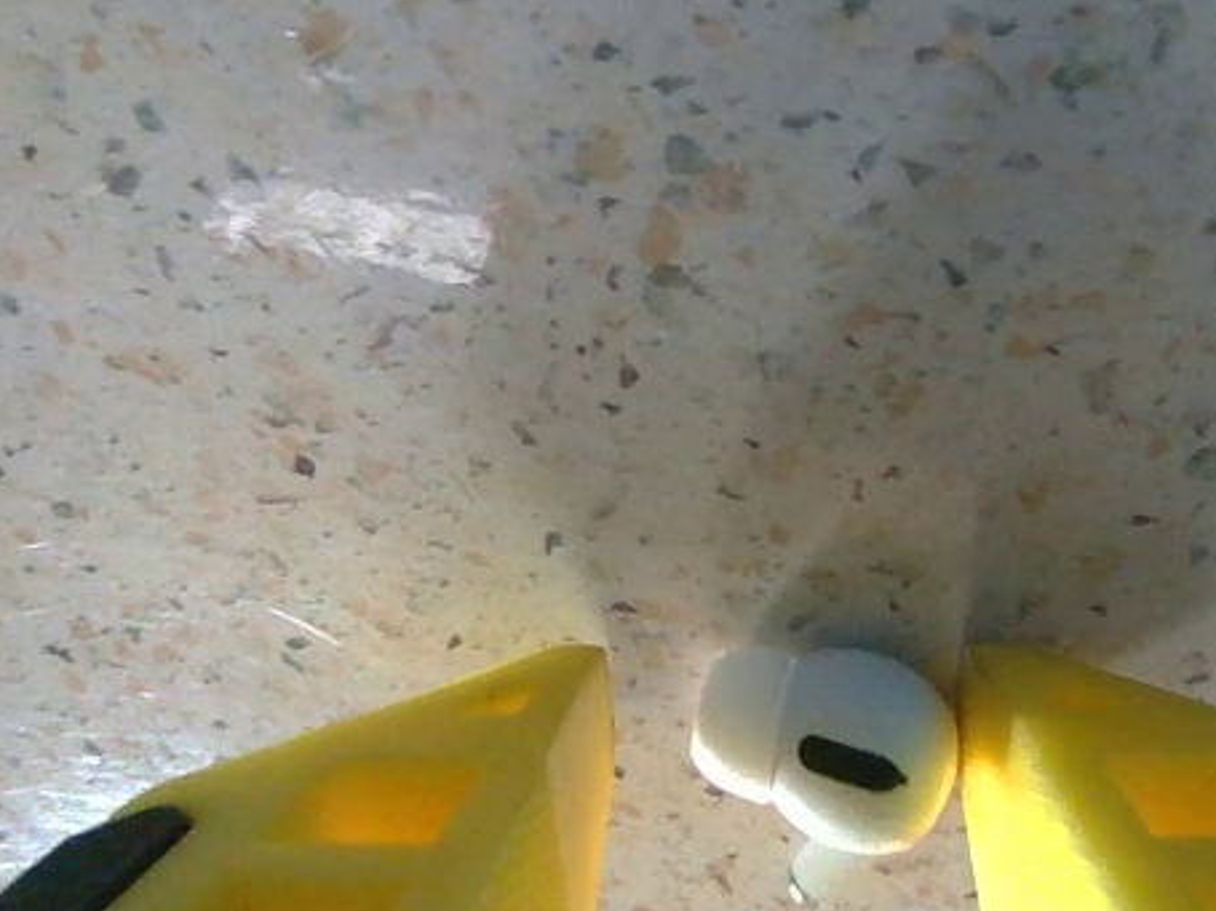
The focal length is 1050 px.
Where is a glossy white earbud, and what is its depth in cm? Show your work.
Location: (837, 738)
Edges: (754, 650), (907, 845)
Apparent size = √((907 − 754)² + (845 − 650)²) = 248 px
True size ≈ 2.0 cm
Depth = focal length × true size / apparent size = 1050 × 2.0 / 248 = 8.5 cm
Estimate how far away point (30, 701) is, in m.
0.11
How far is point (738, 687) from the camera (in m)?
0.09
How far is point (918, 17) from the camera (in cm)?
6.5
